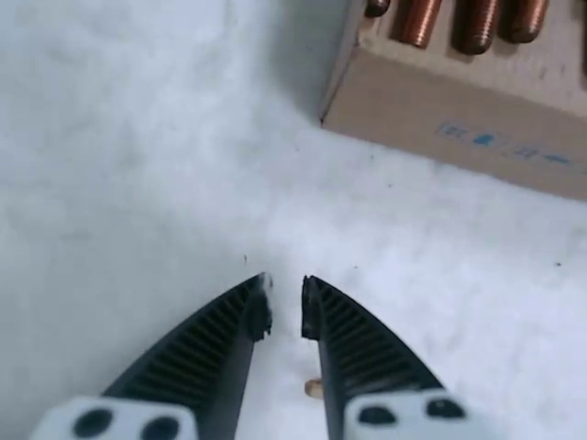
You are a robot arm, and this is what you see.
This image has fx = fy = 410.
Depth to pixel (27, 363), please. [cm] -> 15.0
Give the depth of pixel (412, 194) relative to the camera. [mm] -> 167
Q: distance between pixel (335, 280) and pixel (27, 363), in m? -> 0.116
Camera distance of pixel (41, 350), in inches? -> 5.9
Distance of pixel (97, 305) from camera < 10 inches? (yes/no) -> Yes
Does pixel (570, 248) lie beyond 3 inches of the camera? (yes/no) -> Yes
